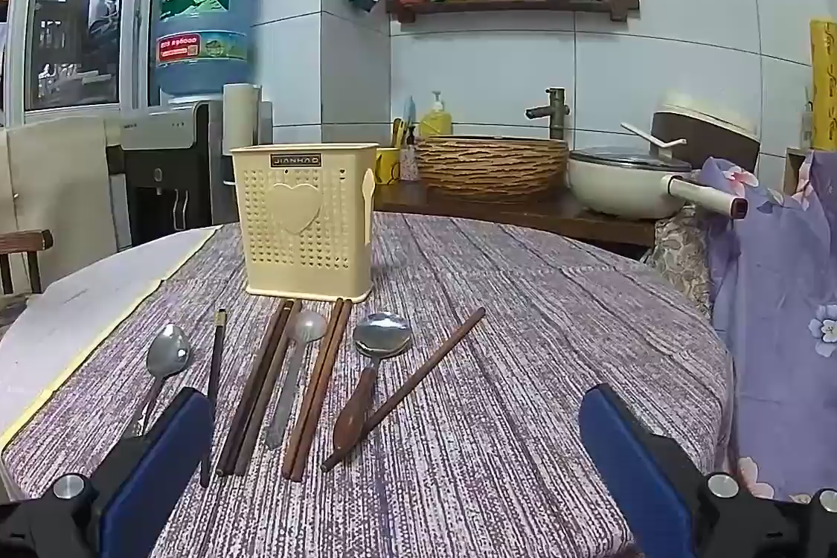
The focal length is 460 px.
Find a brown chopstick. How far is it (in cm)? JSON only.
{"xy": [423, 370], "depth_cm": 32.5}
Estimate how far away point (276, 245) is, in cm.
45.6
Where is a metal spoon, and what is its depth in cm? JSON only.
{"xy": [382, 334], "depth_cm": 35.6}
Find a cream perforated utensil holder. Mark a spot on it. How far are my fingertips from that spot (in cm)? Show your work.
Where the fingertips would meet: at (398, 385), depth ≈ 12.9 cm
Cream perforated utensil holder: at (303, 199), depth ≈ 43.3 cm
Ahead = object depth - fingertip depth = 43.3 - 12.9 = 30.4 cm
Right of the fingertips ≈ -8.8 cm
Down from the fingertips ≈ -9.3 cm
Distance = sqrt(ahead^2 + right^2 + down^2) = sqrt(30.4^2 + (-8.8)^2 + (-9.3)^2) = 33.0 cm
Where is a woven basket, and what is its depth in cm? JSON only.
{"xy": [486, 169], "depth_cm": 94.8}
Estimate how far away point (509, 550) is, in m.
0.169
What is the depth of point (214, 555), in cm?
16.2
